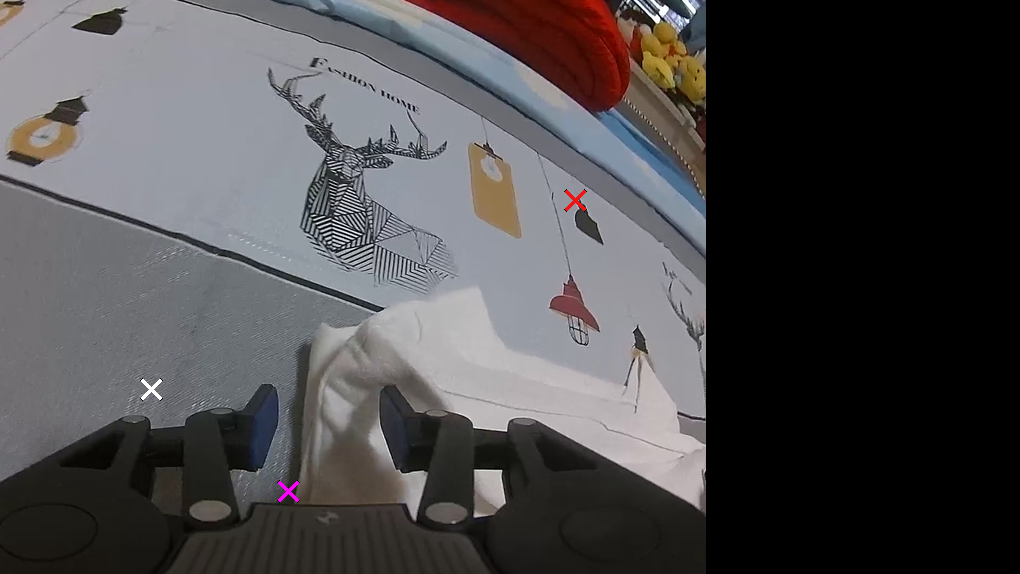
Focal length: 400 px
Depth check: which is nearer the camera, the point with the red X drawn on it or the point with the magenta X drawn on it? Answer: The point with the magenta X drawn on it.
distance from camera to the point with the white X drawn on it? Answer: 7.2 inches.
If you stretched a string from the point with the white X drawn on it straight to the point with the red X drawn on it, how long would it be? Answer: 20.4 inches.
